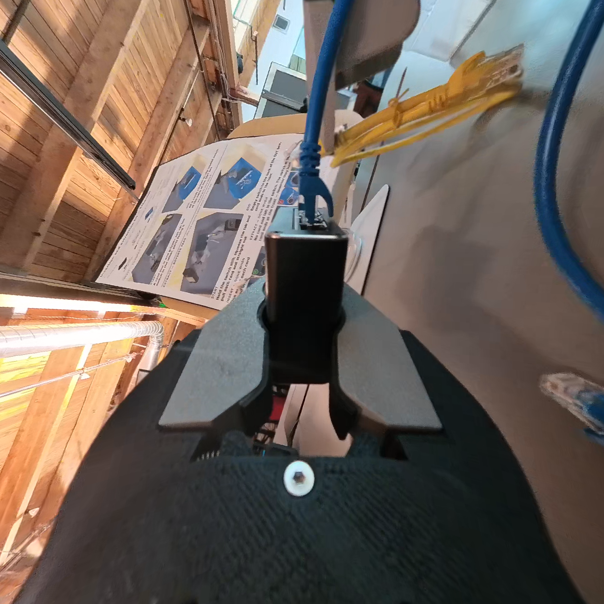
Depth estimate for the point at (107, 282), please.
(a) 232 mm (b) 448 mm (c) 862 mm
(b) 448 mm
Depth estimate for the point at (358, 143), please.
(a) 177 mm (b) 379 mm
(a) 177 mm
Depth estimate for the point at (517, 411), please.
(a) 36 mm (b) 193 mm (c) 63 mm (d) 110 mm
(d) 110 mm
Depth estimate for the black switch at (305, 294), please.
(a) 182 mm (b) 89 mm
(b) 89 mm
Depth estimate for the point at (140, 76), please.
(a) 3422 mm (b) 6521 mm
(a) 3422 mm
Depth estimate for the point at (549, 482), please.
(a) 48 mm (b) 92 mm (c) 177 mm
(b) 92 mm
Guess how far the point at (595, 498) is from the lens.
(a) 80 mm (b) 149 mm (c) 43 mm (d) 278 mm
(a) 80 mm
